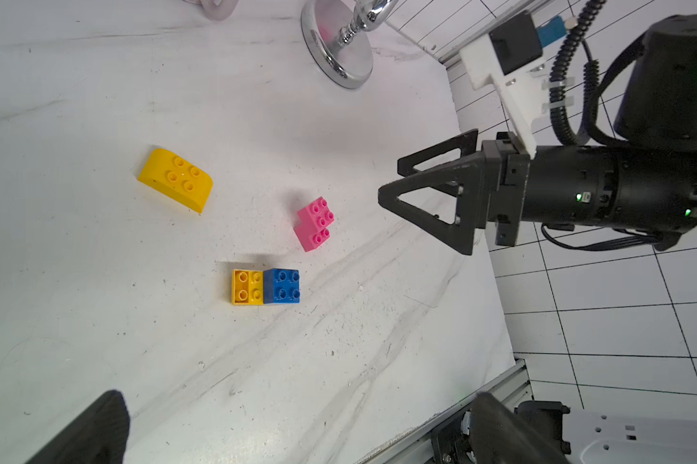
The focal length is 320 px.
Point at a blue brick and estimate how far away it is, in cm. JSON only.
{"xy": [281, 279], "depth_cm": 31.9}
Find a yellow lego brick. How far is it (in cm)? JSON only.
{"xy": [178, 179], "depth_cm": 29.7}
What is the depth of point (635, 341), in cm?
58.5
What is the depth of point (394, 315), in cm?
48.0
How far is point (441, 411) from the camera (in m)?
0.494
